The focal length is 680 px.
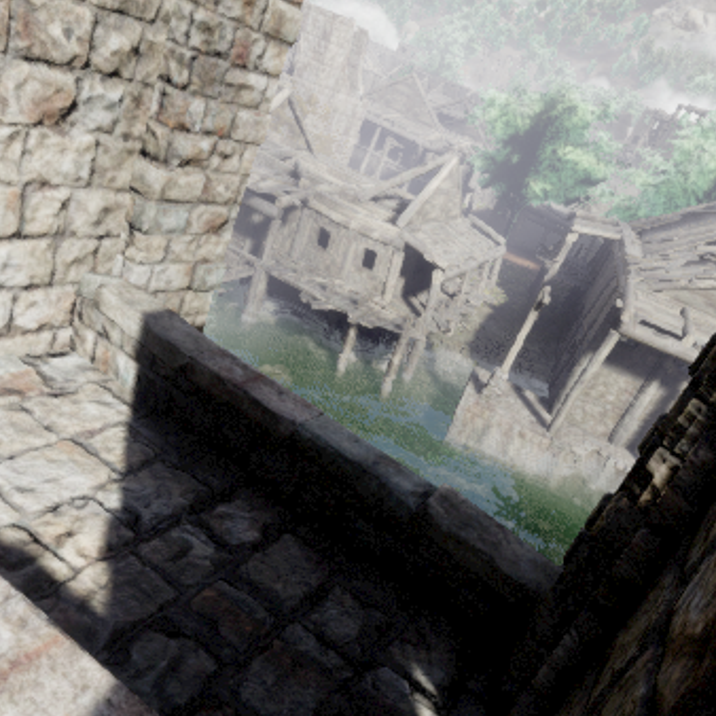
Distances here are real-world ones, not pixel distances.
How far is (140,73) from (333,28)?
41045 mm

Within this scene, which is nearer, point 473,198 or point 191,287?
point 191,287

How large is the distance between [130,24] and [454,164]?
26839mm

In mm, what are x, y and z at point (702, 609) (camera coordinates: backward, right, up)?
(-1307, 684, -501)

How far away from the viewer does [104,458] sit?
18.2 ft

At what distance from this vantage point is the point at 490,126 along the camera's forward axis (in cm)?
4580

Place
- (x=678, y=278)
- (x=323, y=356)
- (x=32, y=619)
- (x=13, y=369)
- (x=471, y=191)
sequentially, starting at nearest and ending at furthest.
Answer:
(x=32, y=619), (x=13, y=369), (x=678, y=278), (x=323, y=356), (x=471, y=191)

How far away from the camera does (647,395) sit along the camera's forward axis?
26.1 meters

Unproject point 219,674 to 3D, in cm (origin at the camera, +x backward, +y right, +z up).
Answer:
(-407, -86, -198)

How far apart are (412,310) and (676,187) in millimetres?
22294

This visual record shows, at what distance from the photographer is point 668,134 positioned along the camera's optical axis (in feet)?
241

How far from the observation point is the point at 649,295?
999 inches

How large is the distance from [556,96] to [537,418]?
26.5 meters

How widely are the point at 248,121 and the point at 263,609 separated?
4.71 metres

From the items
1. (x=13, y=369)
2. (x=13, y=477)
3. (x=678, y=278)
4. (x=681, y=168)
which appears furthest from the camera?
(x=681, y=168)

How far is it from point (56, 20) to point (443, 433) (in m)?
22.1

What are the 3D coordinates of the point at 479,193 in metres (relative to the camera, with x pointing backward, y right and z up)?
(-64.81, 11.38, 15.07)

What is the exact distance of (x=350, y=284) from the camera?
30232 mm

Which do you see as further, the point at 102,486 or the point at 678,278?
the point at 678,278

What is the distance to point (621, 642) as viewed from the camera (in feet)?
5.97

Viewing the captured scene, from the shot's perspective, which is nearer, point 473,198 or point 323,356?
point 323,356

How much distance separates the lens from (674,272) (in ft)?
84.0

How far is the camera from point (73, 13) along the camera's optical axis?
5.30m
